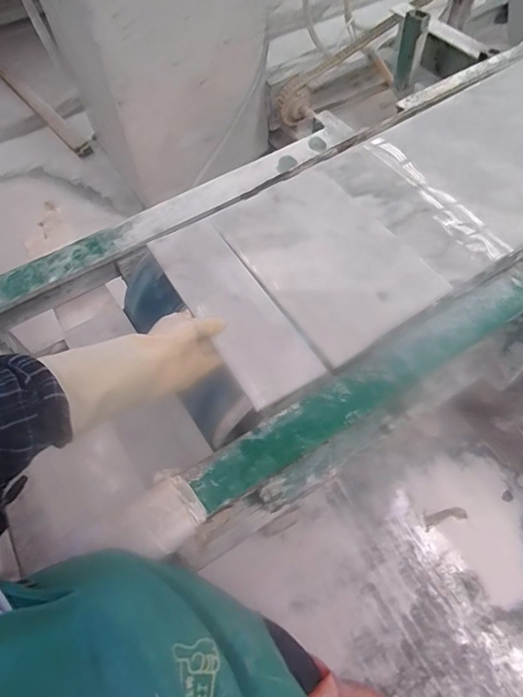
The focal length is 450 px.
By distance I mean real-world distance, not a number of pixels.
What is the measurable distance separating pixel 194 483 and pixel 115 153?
158.3 cm

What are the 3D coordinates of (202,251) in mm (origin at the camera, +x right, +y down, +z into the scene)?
(-84, -138, 634)

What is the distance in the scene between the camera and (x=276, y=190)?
699 mm

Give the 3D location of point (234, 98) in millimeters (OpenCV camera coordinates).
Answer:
(-91, -838, 1498)

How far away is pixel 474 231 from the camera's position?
63.4 cm

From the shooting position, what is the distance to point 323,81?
5.770 ft

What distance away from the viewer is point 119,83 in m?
1.327

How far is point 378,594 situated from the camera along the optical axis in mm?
1056

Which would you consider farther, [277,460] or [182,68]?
[182,68]

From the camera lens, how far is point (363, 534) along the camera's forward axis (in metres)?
1.118

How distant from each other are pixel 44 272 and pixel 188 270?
243 mm

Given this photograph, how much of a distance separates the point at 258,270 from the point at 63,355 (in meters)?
0.293

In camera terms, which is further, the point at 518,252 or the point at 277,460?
the point at 518,252

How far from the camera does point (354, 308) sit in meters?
0.581

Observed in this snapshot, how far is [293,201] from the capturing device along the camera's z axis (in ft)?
2.238

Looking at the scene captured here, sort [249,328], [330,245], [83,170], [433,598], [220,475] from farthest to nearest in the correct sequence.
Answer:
[83,170] → [433,598] → [330,245] → [249,328] → [220,475]

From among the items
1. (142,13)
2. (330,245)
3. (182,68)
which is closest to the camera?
(330,245)

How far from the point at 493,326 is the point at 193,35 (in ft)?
3.957

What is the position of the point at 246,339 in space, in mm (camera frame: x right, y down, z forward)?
(-19, -11, 560)

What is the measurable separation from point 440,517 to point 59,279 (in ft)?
3.401

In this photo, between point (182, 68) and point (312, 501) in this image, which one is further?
point (182, 68)

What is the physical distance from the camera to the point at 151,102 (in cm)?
140.7

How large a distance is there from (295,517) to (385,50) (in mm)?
1796
